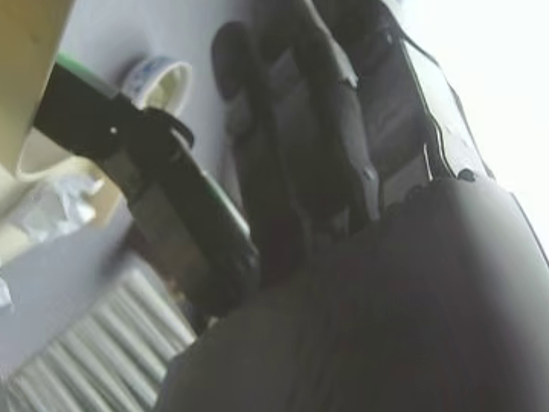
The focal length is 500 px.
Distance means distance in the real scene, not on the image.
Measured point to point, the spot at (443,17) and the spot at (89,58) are 20 cm apart.
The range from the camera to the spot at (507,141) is 35 cm.
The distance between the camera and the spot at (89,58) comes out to 22 cm.
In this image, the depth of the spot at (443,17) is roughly 29 cm.
